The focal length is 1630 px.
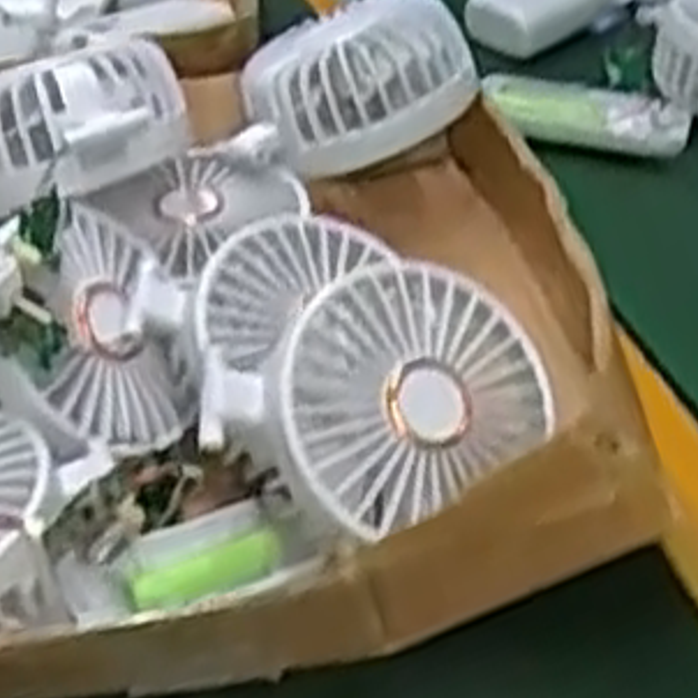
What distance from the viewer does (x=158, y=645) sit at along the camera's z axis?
43.3 cm

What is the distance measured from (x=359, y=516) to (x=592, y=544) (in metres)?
0.070

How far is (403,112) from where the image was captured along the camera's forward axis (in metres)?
0.611

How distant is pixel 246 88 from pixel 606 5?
0.289 m

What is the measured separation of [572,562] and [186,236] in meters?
0.199

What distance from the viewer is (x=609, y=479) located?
0.455m

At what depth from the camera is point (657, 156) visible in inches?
29.73

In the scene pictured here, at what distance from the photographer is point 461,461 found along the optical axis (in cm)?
47.3

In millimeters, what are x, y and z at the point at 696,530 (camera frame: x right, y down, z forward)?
(102, 54, 492)

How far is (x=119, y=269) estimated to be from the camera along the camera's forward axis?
54.1 cm

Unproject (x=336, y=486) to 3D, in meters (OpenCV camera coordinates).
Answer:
(-0.004, 0.038, 0.456)

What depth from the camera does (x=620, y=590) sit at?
1.609 ft

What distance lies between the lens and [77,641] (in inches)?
16.77

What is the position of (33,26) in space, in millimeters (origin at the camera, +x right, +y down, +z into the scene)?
(-148, -152, 761)

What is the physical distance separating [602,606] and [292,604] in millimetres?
104

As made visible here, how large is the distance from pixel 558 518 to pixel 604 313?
0.078 meters

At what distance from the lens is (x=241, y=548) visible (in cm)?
49.9
